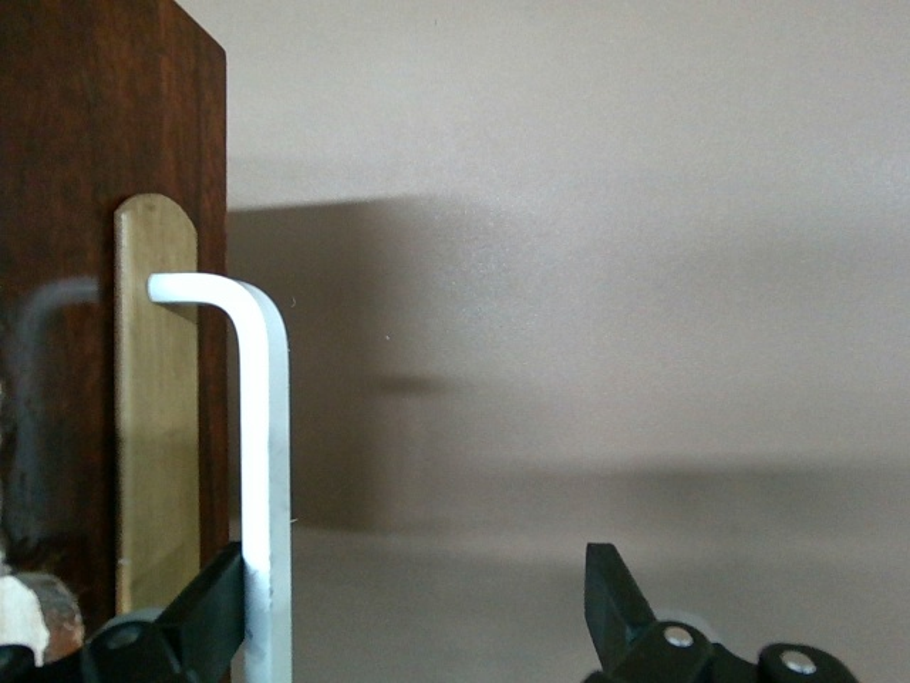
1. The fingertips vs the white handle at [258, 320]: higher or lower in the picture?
lower
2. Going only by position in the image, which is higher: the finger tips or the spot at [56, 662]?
the finger tips
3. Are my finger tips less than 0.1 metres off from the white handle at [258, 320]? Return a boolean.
true
